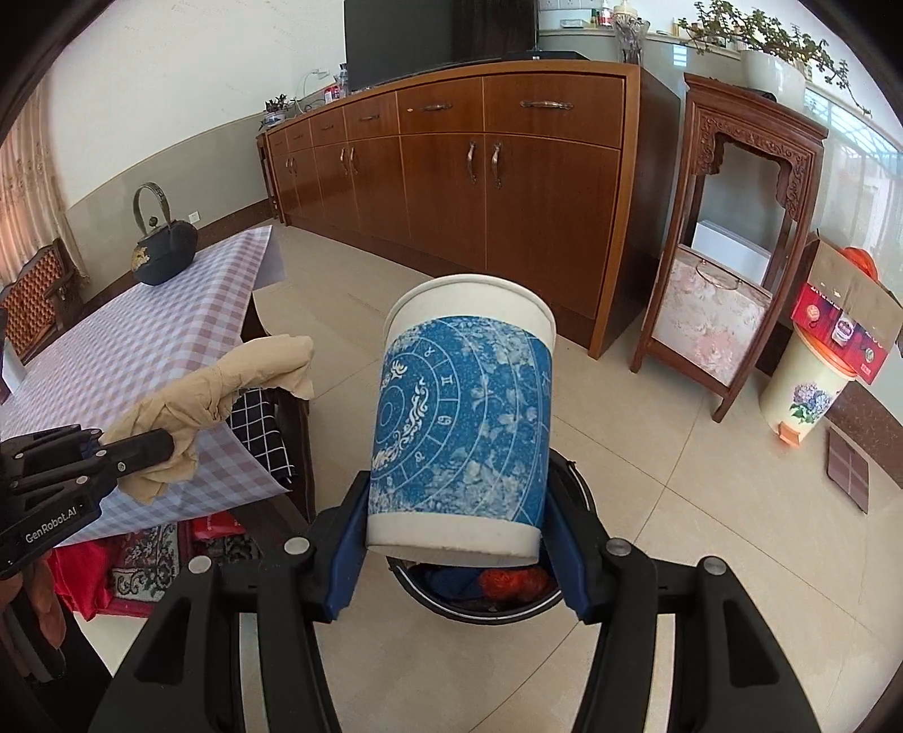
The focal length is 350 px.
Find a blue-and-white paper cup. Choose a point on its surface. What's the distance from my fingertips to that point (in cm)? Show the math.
Where the fingertips would meet: pixel (458, 484), depth: about 12.9 cm
Blue-and-white paper cup: pixel (459, 467), depth: about 8.0 cm
Forward = object depth - fingertip depth = 8.0 - 12.9 = -4.9 cm
Right of the fingertips: about 0.0 cm
Down from the fingertips: about -1.8 cm
Straight-line distance = sqrt(forward^2 + right^2 + down^2) = sqrt((-4.9)^2 + 0.0^2 + (-1.8)^2) = 5.2 cm
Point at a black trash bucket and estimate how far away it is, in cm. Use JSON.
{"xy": [496, 617], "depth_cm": 28.1}
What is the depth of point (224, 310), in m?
0.340
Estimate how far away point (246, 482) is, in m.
0.271
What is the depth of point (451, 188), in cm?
93.6
